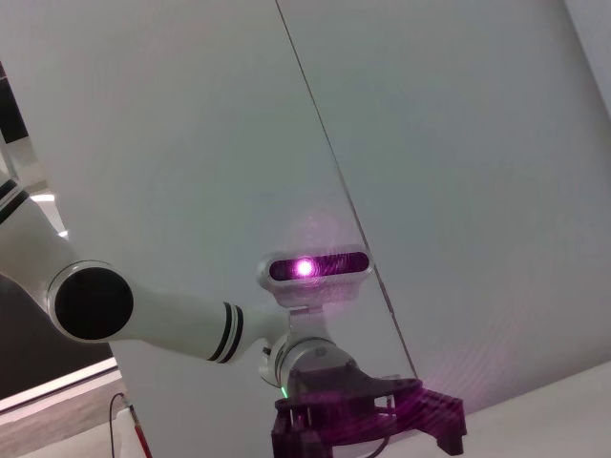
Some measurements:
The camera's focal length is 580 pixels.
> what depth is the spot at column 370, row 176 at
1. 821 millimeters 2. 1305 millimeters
1.
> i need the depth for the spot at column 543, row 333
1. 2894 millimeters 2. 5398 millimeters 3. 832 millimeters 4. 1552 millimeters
3.
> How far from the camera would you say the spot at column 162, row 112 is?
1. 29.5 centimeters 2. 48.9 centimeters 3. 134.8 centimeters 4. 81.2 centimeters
4.
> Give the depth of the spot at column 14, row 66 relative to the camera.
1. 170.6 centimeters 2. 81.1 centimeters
2.
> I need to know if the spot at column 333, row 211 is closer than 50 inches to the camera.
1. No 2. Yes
2.
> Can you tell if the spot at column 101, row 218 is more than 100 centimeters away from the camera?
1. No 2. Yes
1.
